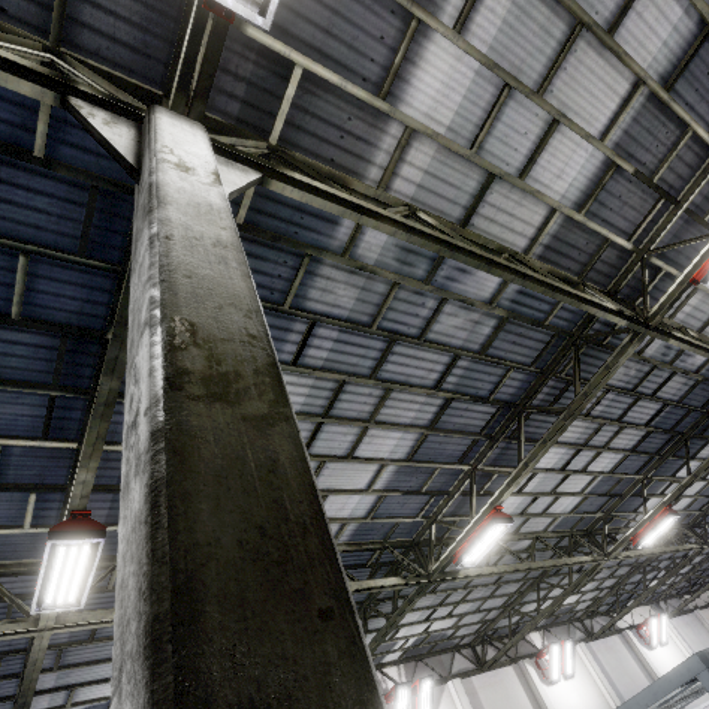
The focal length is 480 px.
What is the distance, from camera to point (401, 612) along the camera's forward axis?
1199 centimetres

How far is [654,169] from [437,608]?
14180mm

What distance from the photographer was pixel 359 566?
12.0 m

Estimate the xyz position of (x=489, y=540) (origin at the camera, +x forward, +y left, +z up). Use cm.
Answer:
(1018, -300, -409)

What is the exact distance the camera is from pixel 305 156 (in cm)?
563

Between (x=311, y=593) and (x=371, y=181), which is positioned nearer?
(x=311, y=593)

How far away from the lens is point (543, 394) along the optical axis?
395 inches

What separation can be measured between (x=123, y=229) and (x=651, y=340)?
10.1 meters

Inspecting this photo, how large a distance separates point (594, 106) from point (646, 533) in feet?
42.7

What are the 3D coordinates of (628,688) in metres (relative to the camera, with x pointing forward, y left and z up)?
(20.64, -12.71, -15.44)

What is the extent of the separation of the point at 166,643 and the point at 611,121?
784 centimetres

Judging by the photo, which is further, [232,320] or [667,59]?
[667,59]

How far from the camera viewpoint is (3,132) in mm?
4777

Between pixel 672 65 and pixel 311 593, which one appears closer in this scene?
pixel 311 593

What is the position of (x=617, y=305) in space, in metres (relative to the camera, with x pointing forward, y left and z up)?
(7.97, -4.62, 0.85)

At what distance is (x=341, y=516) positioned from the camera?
412 inches

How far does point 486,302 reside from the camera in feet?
25.8

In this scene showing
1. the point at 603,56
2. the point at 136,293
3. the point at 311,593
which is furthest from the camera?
the point at 603,56

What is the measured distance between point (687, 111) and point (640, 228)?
180cm

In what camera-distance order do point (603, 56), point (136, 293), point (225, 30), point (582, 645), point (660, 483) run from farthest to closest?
point (582, 645) → point (660, 483) → point (603, 56) → point (225, 30) → point (136, 293)

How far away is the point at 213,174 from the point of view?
10.4 ft

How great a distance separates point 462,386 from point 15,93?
7342mm

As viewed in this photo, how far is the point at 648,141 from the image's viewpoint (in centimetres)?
686
